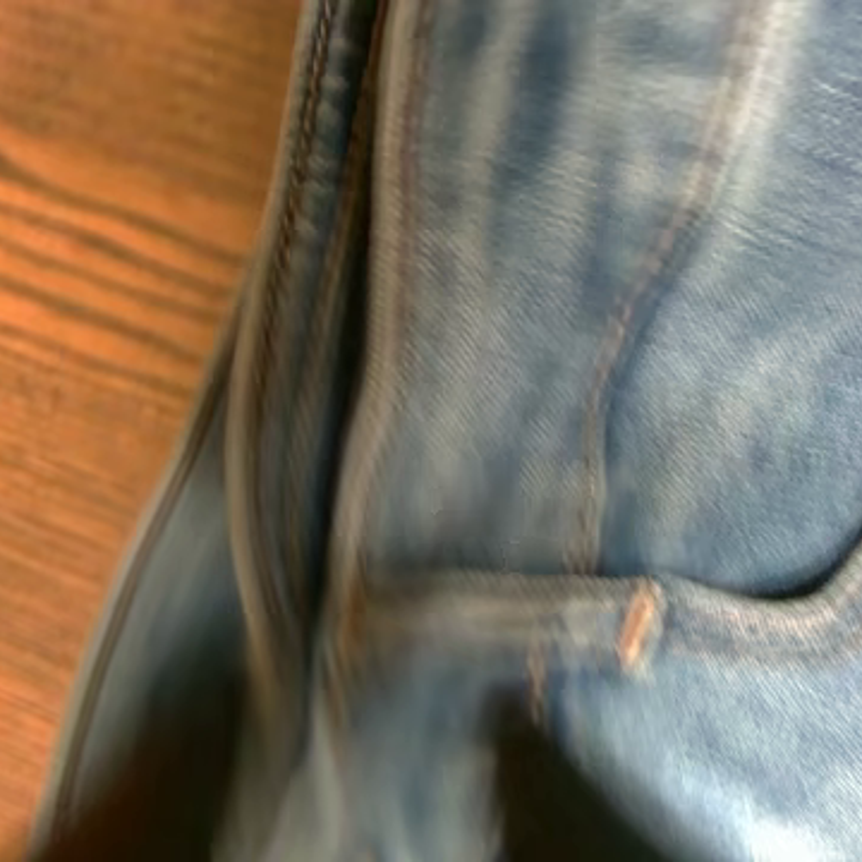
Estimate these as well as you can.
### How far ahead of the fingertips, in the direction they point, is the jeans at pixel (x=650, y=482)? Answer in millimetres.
66 mm from the fingertips.

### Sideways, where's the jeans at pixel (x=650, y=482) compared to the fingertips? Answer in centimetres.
About 5.7 cm to the right, I think.

